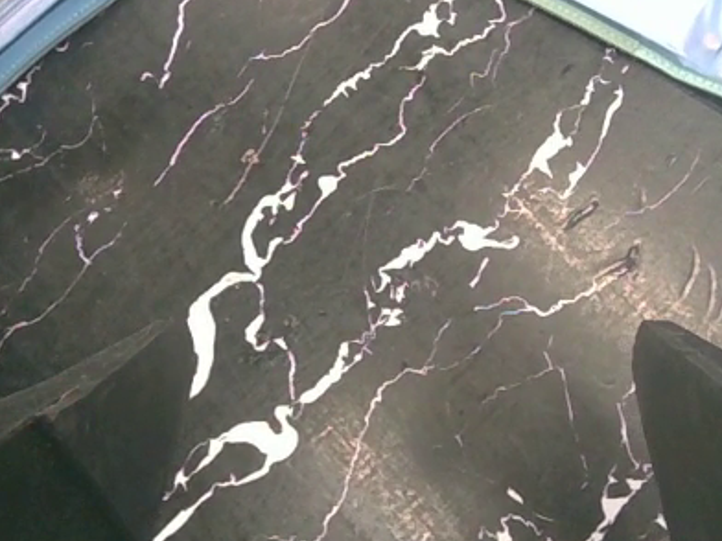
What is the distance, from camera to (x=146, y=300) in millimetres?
301

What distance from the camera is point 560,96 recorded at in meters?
0.272

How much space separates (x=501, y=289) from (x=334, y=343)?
0.200 feet

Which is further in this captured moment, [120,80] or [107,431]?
[120,80]

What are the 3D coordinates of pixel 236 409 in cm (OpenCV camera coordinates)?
(-4.3, 4.8, 28.7)

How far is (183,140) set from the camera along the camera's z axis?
1.005 feet

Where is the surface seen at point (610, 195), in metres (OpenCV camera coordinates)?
(0.084, -0.025, 0.263)

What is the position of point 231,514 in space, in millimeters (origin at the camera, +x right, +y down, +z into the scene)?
(-44, 84, 283)

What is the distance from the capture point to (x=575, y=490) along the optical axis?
0.835 ft

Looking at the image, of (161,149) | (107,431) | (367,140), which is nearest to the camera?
(107,431)

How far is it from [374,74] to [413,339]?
0.097m

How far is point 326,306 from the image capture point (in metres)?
0.283

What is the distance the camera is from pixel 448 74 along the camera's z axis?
28.3 cm

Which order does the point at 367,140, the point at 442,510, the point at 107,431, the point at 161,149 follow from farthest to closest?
the point at 161,149
the point at 367,140
the point at 442,510
the point at 107,431

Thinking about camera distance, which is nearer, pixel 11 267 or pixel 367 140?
pixel 367 140

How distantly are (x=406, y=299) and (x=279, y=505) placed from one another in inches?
3.25

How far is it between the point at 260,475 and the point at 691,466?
19.1 centimetres

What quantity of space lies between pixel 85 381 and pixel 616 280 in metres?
0.192

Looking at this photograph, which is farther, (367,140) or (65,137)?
(65,137)

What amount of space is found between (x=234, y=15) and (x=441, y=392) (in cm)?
16.3

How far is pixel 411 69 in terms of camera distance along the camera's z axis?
0.941 feet

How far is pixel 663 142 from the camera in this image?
26.1cm

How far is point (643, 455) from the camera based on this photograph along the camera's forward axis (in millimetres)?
250
